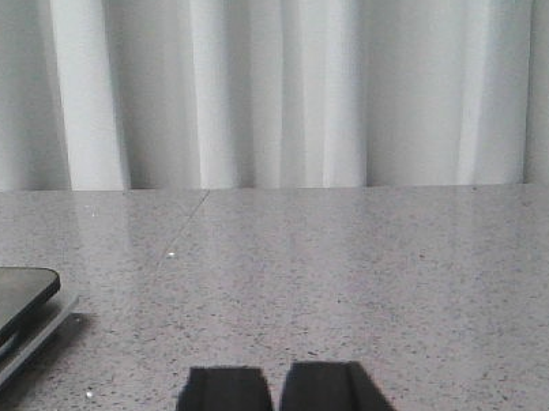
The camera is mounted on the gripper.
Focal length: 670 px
the point at (394, 178) distance to camera: 75.4 cm
farther from camera (the point at (130, 248) vs the point at (290, 85)): The point at (290, 85)
the point at (151, 285) / the point at (130, 248) distance: 8.9 cm
the point at (83, 75) z-depth: 72.0 cm
the point at (199, 18) depth (from camera): 70.1 cm
depth to the point at (151, 285): 47.8 cm
